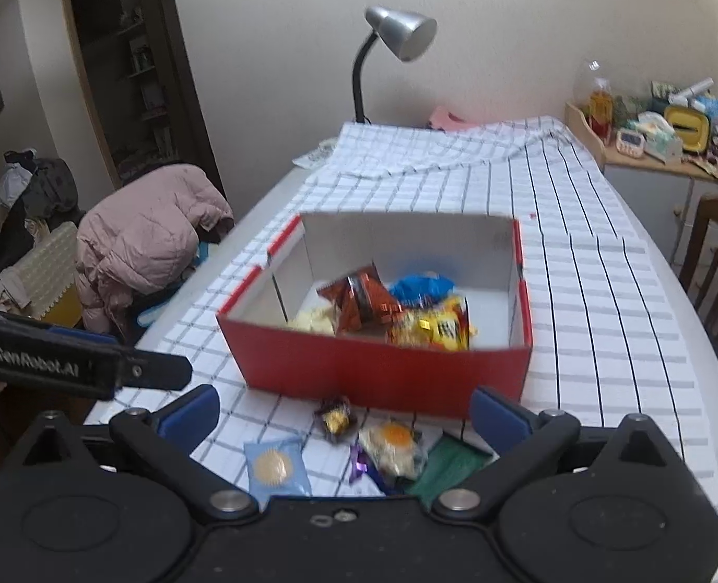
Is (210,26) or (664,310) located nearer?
(664,310)

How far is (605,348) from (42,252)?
2.042 metres

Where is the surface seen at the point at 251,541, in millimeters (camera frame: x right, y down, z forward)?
(-15, 36, 46)

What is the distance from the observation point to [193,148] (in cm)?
261.3

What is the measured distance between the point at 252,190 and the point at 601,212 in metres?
1.211

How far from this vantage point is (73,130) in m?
1.558

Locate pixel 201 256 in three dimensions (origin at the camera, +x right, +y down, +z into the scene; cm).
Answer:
(-51.1, -11.6, 119.7)

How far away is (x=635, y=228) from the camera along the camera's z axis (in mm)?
564

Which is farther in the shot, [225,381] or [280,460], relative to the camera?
[225,381]

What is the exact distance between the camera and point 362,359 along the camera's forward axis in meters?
0.316

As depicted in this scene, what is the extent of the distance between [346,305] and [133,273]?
0.846 metres

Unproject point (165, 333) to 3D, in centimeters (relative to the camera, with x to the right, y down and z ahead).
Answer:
(-27.7, 5.9, 50.7)

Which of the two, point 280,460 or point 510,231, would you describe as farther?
point 510,231

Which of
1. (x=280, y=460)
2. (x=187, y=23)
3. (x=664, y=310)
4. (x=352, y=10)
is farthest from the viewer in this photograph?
(x=187, y=23)

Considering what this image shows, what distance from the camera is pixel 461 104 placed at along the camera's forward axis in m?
1.076

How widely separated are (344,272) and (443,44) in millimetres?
880

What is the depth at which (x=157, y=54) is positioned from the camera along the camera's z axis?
217.2 centimetres

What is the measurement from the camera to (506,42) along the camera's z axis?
3.011 ft

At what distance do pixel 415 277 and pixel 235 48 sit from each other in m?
1.130

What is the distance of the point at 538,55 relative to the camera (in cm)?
91.3

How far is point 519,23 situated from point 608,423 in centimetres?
109.5

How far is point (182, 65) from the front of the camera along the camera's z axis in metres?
2.230

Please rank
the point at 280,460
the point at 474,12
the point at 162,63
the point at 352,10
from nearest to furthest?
the point at 280,460
the point at 474,12
the point at 352,10
the point at 162,63
